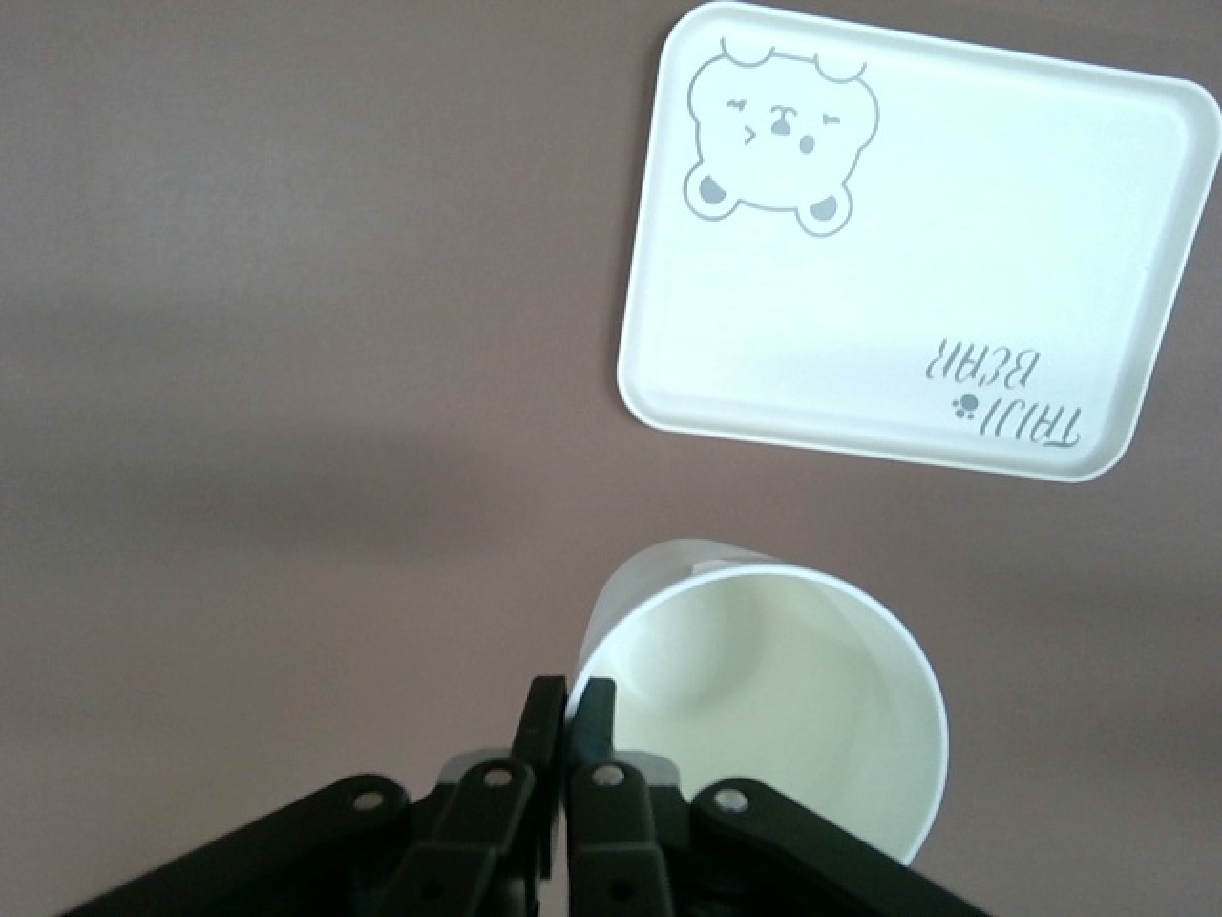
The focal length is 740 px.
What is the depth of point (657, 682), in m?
0.23
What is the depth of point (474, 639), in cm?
45.8
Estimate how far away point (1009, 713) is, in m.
0.49
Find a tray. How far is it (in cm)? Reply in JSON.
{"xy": [913, 243], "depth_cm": 40.9}
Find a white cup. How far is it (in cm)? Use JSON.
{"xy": [757, 667], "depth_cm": 21.9}
